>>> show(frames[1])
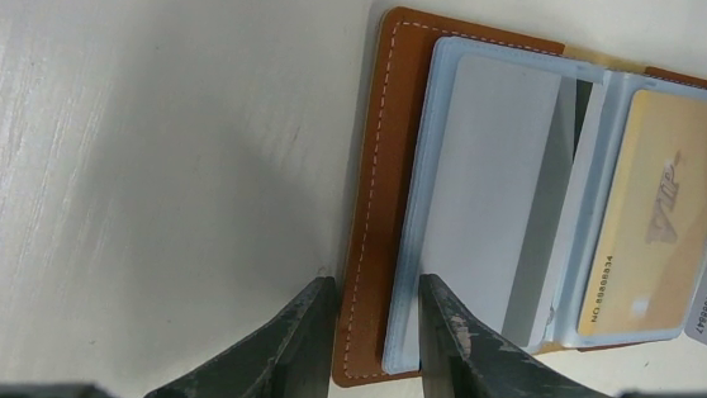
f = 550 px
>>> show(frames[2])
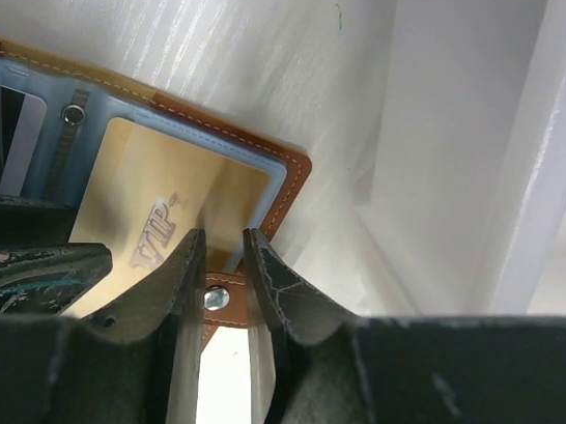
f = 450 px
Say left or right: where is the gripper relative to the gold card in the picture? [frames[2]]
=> Right
